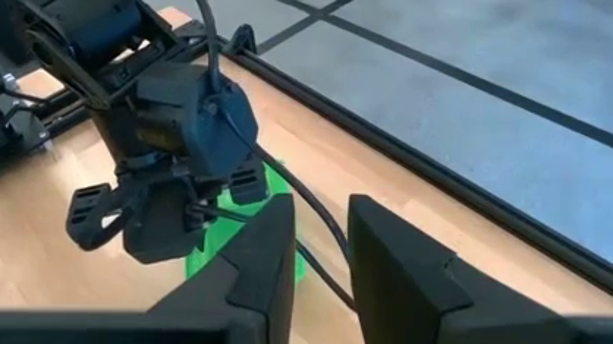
- depth to pixel (355, 69): 7.4 ft
- depth to pixel (606, 189): 5.9 ft
- depth to pixel (415, 16): 8.5 ft
- depth to pixel (109, 35): 1.0 ft
- depth to pixel (560, 261): 1.7 ft
